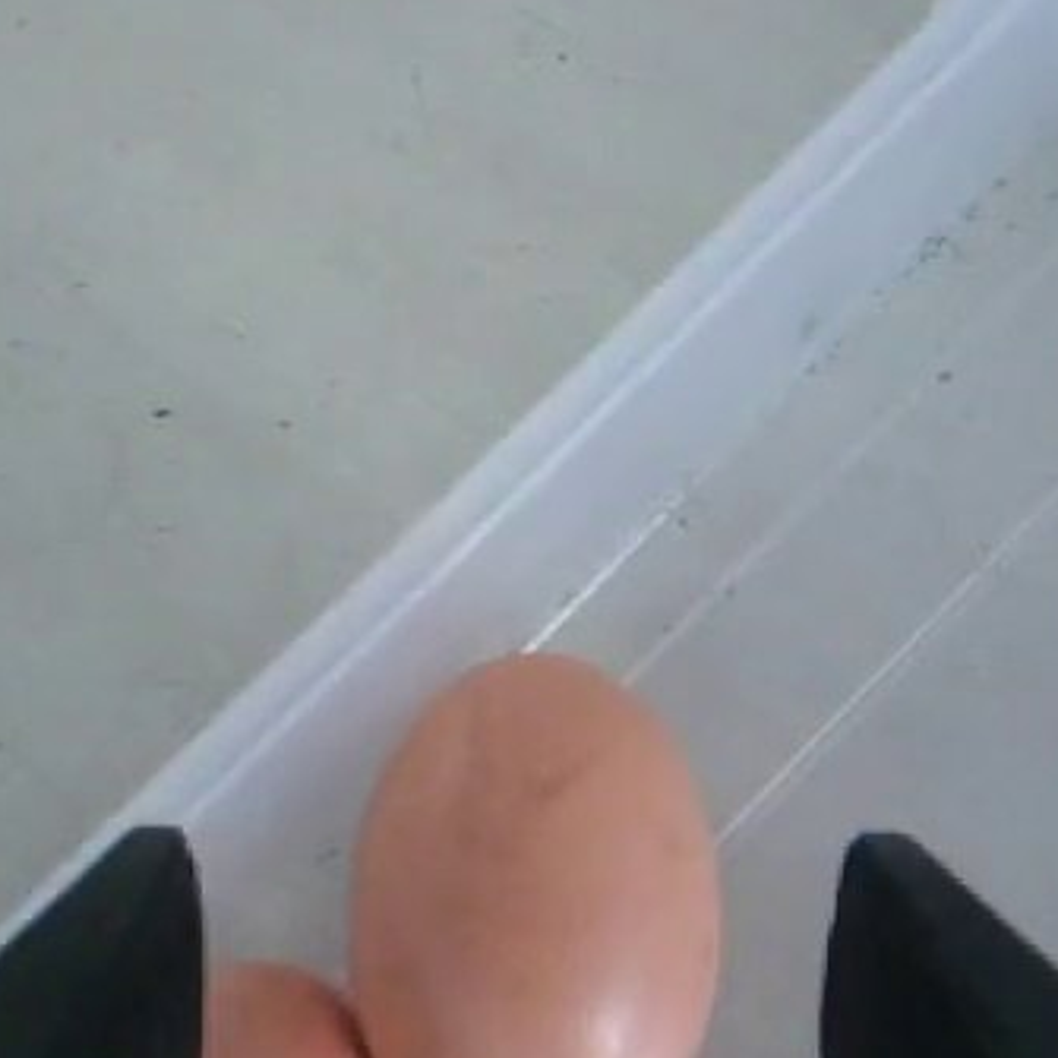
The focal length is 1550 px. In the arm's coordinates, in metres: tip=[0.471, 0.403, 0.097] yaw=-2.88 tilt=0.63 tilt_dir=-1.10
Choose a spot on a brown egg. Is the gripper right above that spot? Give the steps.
Brown egg: pixel (532, 866)
Where the gripper would land: (576, 939)
Gap right in the image ≈ -0.005 m
Gap up in the image ≈ 0.008 m
Image right, in the arm's axes = (cos(yaw), sin(yaw)) = (cos(-2.88), sin(-2.88)) = (-0.966, -0.259)
Image up, in the arm's axes = (-sin(yaw), cos(yaw)) = (0.259, -0.966)
Move = gap right × image right + gap up × image up = -0.005 × (-0.966, -0.259) + 0.008 × (0.259, -0.966) = (0.007, -0.006) m
Goal = tip + move = (0.471, 0.403) + (0.007, -0.006) = (0.478, 0.397) m
Distance to move = √(0.007² + (-0.006)²) = 0.009 m
Lined up (within 0.02 m)? 0.009 < 0.02, so yes
